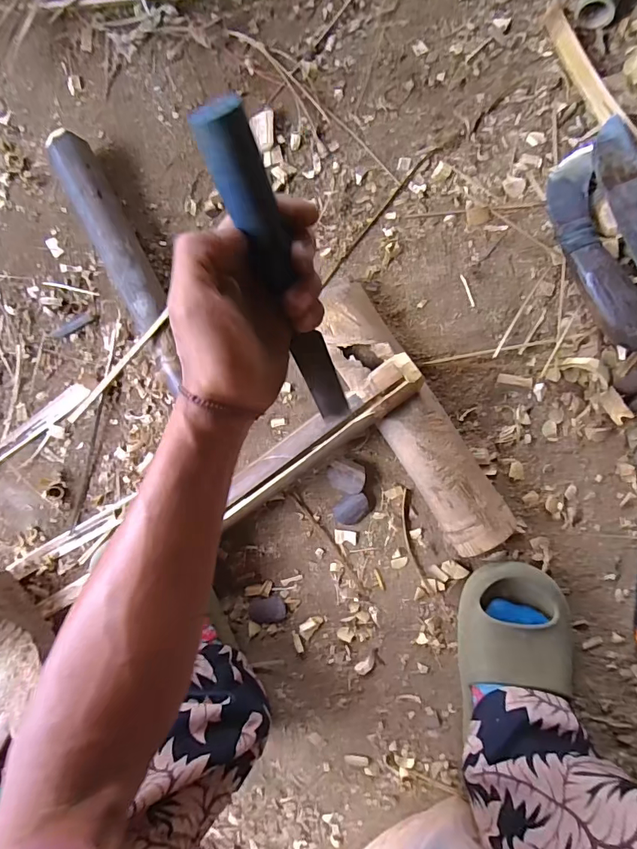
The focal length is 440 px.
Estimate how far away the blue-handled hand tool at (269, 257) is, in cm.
27.8
